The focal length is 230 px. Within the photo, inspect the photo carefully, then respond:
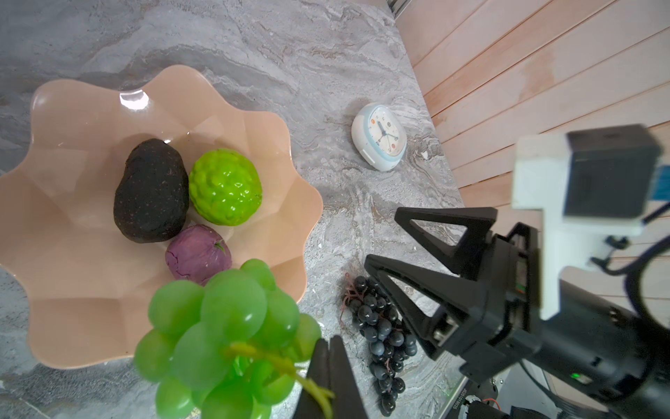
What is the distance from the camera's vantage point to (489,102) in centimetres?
50.8

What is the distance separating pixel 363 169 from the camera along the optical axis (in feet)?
1.32

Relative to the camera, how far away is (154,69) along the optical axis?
269 millimetres

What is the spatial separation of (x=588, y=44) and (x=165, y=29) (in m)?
0.63

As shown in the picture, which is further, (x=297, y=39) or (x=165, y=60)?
(x=297, y=39)

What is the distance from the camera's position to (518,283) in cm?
14.2

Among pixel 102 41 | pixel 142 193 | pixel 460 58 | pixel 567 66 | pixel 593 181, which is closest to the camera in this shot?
pixel 593 181

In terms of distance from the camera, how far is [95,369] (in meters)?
0.21

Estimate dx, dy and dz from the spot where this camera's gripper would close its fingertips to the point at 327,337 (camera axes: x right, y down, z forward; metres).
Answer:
(0.000, 0.104, 0.227)

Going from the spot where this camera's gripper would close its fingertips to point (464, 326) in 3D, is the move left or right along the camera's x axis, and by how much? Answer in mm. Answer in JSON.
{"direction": "right", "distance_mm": 79}

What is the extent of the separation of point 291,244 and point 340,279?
4.35 inches

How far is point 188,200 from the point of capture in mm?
226

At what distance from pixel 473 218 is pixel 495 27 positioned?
0.48 meters

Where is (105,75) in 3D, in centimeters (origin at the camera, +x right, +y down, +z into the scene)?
(-23.4, -13.7, 24.6)

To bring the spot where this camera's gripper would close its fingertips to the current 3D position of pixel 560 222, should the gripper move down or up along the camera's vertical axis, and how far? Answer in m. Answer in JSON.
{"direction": "up", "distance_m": 0.048}

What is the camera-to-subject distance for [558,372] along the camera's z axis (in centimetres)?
14.5

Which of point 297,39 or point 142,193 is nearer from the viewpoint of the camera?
point 142,193

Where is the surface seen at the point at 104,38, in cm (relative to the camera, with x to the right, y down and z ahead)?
(-23.9, -17.7, 25.1)

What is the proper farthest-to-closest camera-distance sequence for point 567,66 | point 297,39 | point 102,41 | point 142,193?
point 567,66 → point 297,39 → point 102,41 → point 142,193

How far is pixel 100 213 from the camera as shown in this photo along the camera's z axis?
0.691 ft

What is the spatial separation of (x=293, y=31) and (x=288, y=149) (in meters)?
0.23

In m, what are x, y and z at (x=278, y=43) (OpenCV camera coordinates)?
(-0.076, -0.247, 0.361)

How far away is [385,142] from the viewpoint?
1.290ft

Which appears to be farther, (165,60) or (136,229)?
(165,60)

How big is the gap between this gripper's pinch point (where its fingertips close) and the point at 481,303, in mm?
94

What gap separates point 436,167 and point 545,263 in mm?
421

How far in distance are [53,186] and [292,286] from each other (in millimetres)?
209
